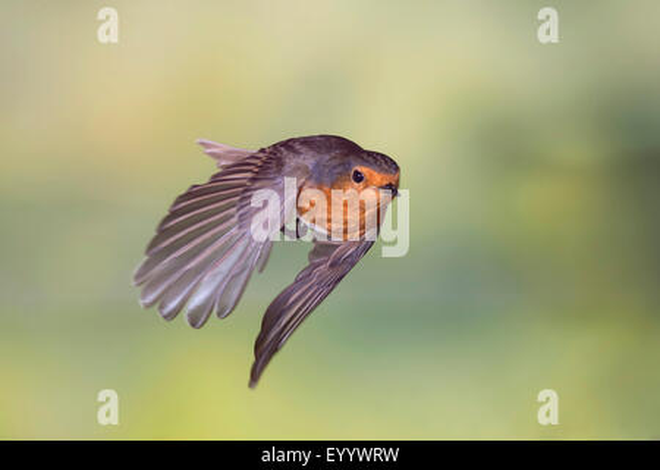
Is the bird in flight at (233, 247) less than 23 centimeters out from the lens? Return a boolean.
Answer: false
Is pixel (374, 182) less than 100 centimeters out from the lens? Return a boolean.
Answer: true
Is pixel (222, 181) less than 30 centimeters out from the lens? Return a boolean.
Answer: false
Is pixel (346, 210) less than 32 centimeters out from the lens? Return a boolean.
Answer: false
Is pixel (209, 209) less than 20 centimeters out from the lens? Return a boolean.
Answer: false
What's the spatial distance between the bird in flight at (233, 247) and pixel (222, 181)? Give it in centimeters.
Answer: 4.1
